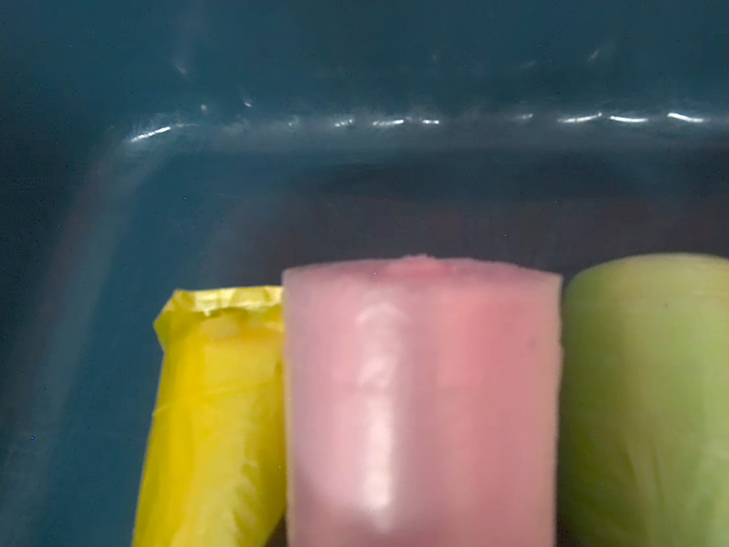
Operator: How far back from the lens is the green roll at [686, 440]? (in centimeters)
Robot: Looks like 7.8 centimeters.
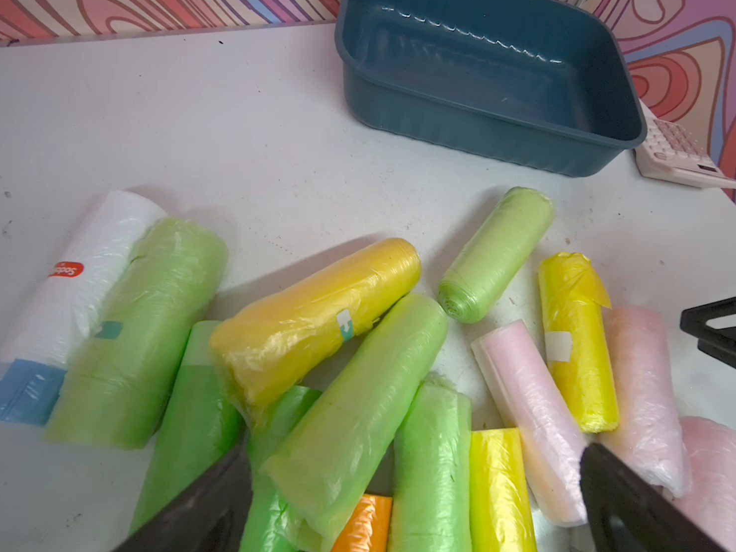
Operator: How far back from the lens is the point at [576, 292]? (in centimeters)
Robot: Looks like 27.5 centimeters.
